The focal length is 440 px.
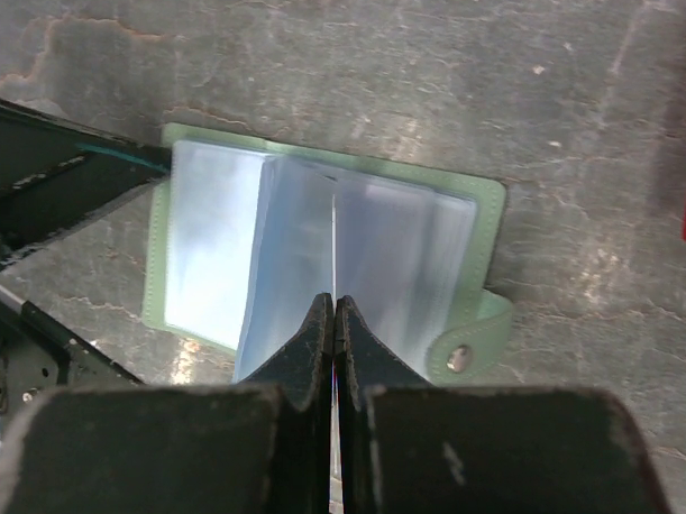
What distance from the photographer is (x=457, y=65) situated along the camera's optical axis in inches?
6.31

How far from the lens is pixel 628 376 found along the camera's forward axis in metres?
0.16

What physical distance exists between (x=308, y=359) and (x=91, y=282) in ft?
0.71

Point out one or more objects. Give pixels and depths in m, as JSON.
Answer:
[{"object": "thin credit card", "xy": [335, 240], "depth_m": 0.186}]

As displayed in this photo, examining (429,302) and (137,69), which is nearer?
(429,302)

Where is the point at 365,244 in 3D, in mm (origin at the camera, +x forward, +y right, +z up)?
(182, 9, 5)

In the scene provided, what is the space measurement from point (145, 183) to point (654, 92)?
20.2cm

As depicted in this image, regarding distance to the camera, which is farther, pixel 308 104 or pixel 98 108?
pixel 98 108

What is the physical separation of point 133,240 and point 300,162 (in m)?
0.11

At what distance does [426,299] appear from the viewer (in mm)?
177

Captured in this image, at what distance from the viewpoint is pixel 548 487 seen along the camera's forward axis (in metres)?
0.03

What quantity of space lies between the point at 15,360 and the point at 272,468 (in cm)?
32.8

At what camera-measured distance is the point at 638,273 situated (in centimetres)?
15.0

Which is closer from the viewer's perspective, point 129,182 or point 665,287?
point 665,287

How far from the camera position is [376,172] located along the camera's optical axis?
0.18 meters

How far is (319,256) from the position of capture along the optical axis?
0.622ft

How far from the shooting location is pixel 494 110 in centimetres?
15.8

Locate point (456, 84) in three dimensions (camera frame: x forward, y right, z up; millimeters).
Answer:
(162, 42, 64)
